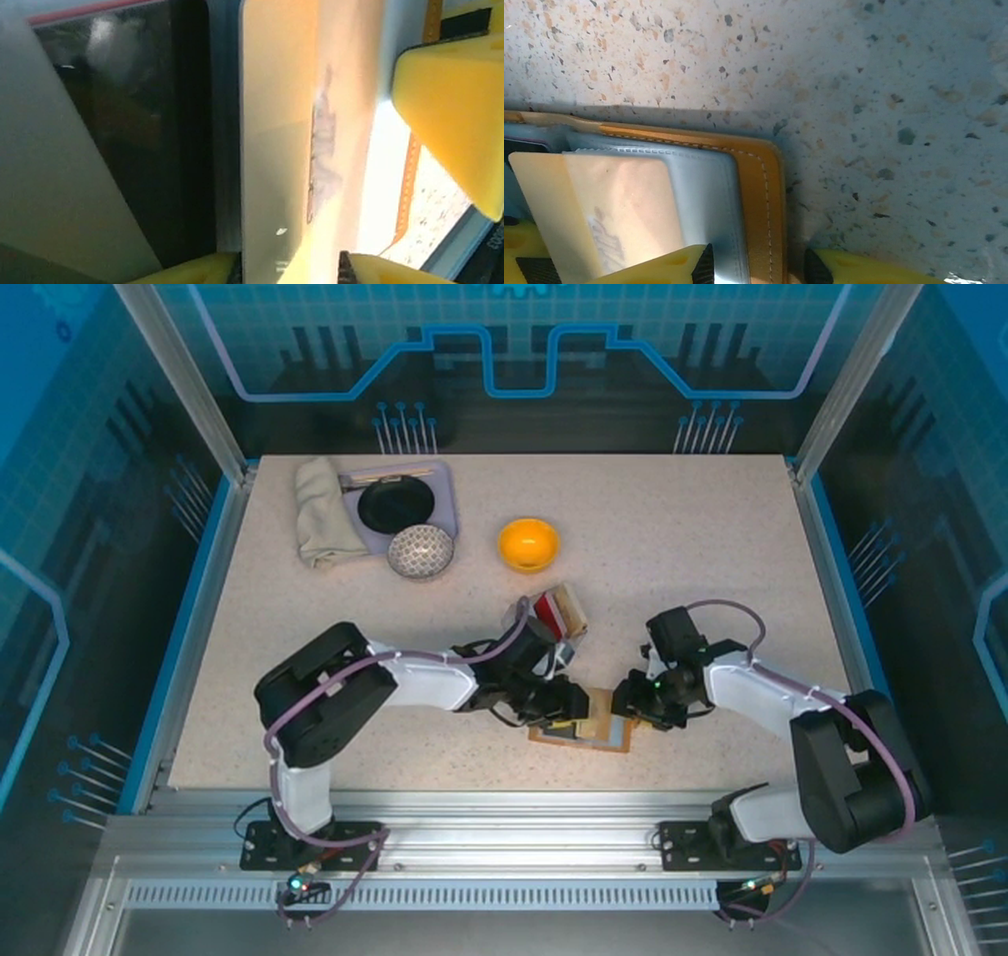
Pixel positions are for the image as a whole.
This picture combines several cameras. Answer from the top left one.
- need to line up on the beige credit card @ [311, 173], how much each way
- right by 0.4 centimeters / up by 0.9 centimeters
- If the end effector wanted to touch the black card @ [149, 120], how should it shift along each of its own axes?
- left by 2.2 centimeters / up by 3.3 centimeters / forward by 0.1 centimeters
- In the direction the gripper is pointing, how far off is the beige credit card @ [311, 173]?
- 2.1 centimeters
